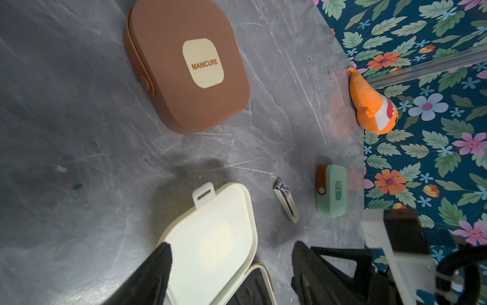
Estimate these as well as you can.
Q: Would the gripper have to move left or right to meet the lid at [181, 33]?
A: Left.
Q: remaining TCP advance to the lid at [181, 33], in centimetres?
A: 11 cm.
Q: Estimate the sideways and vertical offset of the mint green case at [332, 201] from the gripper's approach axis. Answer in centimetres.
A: 20 cm to the right and 16 cm down.
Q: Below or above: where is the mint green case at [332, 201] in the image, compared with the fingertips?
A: Above.
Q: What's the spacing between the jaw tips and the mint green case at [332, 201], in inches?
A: 13 in.
